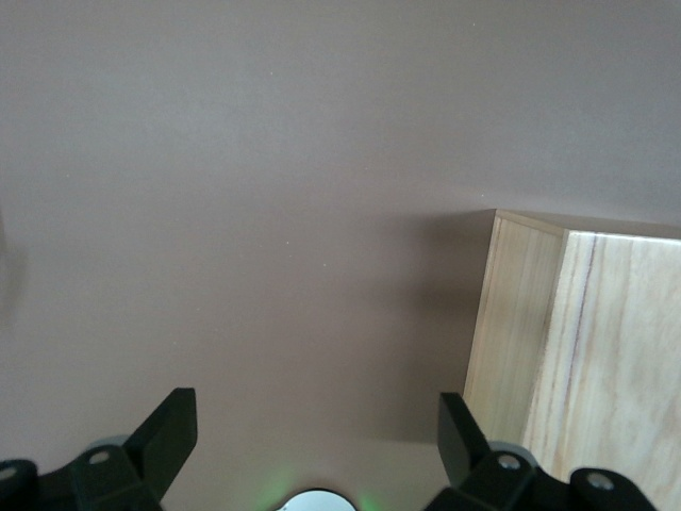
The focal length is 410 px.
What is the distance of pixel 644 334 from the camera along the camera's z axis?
0.439 m

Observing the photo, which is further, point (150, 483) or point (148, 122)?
point (148, 122)

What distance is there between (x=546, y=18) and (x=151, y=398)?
848 mm

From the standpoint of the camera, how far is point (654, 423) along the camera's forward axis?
462 mm

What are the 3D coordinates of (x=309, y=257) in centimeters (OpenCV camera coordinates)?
(-5.4, -0.5, 64.5)

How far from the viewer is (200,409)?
70.6 cm

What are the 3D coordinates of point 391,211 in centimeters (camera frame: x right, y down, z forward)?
(7.2, -7.4, 62.8)

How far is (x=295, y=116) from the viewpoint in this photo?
1.967 feet

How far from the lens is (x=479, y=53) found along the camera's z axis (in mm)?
578

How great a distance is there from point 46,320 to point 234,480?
422mm

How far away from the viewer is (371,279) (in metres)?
0.652

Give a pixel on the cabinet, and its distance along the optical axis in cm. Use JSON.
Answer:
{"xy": [580, 351], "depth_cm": 44.4}

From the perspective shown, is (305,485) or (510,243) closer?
(510,243)

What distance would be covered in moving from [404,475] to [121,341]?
0.540 meters

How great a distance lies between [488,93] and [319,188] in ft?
0.920

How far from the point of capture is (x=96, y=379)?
69.6 cm

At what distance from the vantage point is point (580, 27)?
0.569 meters

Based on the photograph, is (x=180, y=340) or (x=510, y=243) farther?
(x=180, y=340)
